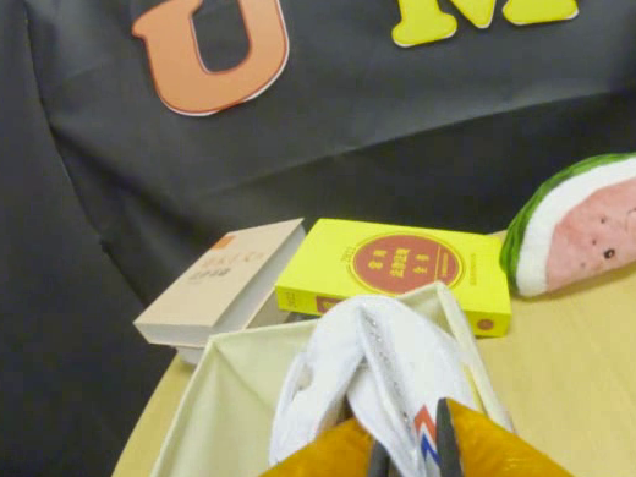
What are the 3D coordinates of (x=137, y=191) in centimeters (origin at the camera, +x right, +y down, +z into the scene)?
(-41.2, -11.3, 80.9)

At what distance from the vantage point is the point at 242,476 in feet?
0.750

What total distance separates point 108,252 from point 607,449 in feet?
3.276

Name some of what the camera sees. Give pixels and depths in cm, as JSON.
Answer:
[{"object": "box", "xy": [206, 396], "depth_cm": 25.7}]

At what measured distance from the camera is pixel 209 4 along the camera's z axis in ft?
2.061

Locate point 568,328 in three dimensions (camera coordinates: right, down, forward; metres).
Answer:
(0.260, 0.115, 0.349)

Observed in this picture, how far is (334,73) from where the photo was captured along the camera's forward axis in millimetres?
646

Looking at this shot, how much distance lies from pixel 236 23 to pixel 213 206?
0.414 meters

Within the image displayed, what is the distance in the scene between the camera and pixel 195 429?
227mm

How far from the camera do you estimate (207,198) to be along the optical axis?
785mm

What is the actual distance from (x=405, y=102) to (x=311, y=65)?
189 millimetres

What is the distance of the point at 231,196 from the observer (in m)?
0.774

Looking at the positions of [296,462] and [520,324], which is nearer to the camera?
[296,462]

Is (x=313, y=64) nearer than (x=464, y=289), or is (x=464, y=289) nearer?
(x=464, y=289)

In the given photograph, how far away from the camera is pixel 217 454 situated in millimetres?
226

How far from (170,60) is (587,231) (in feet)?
2.634

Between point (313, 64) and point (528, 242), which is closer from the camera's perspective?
point (528, 242)

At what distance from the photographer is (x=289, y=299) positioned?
45.3 centimetres
